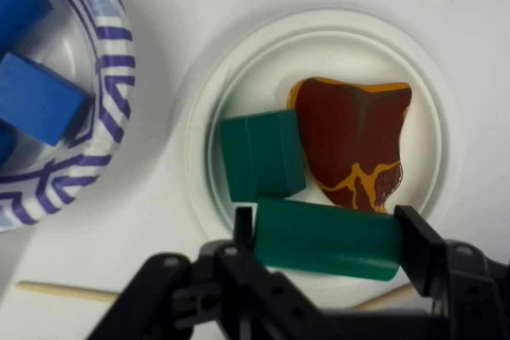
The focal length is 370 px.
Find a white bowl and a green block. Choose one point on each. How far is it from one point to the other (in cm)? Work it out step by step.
White bowl: pixel (78, 42), depth ≈ 18.3 cm
Green block: pixel (260, 137), depth ≈ 16.7 cm
Difference across the image ≈ 10.0 cm
Depth difference = 18.3 - 16.7 = 1.6 cm
Straight-line distance = √(difference across the image² + depth difference²) = √(10.0² + 1.6²) = 10.1 cm
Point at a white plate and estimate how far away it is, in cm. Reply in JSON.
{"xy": [335, 44], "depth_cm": 19.5}
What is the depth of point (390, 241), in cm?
15.2
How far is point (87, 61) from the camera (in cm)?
18.4
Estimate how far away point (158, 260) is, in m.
0.114
